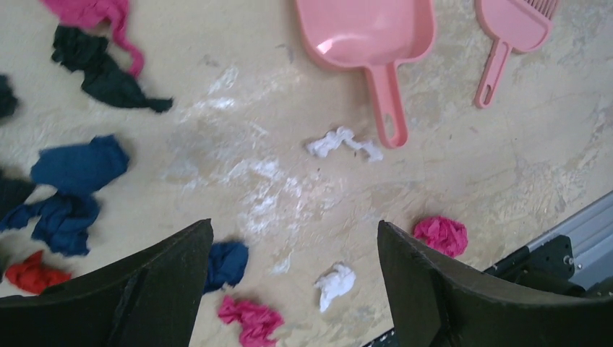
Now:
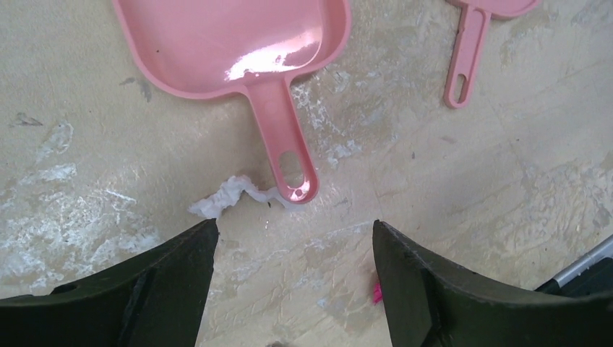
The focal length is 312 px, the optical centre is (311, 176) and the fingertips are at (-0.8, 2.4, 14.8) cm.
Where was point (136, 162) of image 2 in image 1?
[274, 105]
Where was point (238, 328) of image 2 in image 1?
[317, 246]
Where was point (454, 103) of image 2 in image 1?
[482, 103]
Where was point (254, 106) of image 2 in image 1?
[375, 78]
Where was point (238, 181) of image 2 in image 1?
[344, 130]
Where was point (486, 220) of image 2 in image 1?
[489, 193]
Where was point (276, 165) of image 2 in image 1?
[383, 121]
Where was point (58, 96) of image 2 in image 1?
[234, 48]
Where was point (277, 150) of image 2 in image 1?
[384, 111]
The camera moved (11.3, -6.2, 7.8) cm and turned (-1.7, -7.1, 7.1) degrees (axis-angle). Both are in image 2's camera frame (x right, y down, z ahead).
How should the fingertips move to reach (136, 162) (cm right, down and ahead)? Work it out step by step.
Same point in image 1: (274, 105)
Lens distortion: small
With the camera's turn undone = (274, 105) rotated by (1.7, 7.1, -7.1) degrees = (304, 99)
Disparity in x = 304 − 136 = 168 px
Pixels from centre = 304 − 311 = -7 px
Depth = (focal length × move right − pixels from centre × move ahead) ÷ disparity = (312 × 11.3 − (-7) × 7.8) ÷ 168 = (3525.6 − (-54.6)) ÷ 168 = 3580.2 ÷ 168 = 21.3 cm
Right of the camera = (x − centre x) × depth ÷ focal length = (136 − 311) × 21.3 ÷ 312 = -11.9 cm
Down from the camera = (y − centre y) × depth ÷ focal length = (162 − 176) × 21.3 ÷ 312 = -1.0 cm
From the fingertips = (right, down, depth) − fingertips = (-11.9, -1.0, 21.3) − (-0.8, 2.4, 14.8) = (-11.1, -3.4, 6.5) cm
Between the fingers? no
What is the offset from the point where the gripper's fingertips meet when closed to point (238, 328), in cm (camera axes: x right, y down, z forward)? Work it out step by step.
Same point in image 1: (317, 246)
Lens distortion: small
With the camera's turn undone = (317, 246) rotated by (1.7, 7.1, -7.1) degrees = (364, 233)
Disparity in x = 364 − 238 = 126 px
Pixels from centre = 364 − 311 = 53 px
Depth = (focal length × move right − pixels from centre × move ahead) ÷ disparity = (312 × 11.3 − 53 × 7.8) ÷ 126 = (3525.6 − 413.4) ÷ 126 = 3112.2 ÷ 126 = 24.7 cm
Right of the camera ≈ -5.9 cm
Down from the camera ≈ 12.2 cm
From the fingertips = (right, down, depth) − fingertips = (-5.9, 12.2, 24.7) − (-0.8, 2.4, 14.8) = (-5.1, 9.8, 9.9) cm
Between the fingers? no
